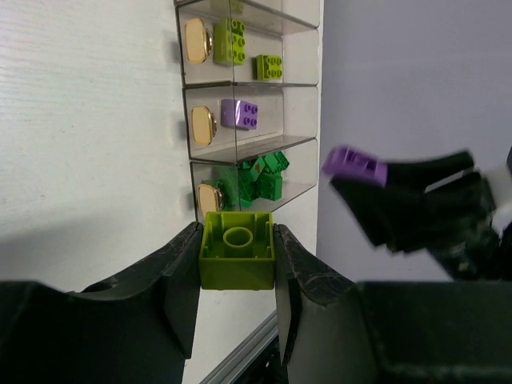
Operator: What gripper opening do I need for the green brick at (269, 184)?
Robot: 3.6cm
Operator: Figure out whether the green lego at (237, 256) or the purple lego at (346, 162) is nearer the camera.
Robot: The green lego
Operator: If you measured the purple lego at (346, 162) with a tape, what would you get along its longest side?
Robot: 5.7cm
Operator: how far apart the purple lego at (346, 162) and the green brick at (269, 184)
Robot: 15.0cm
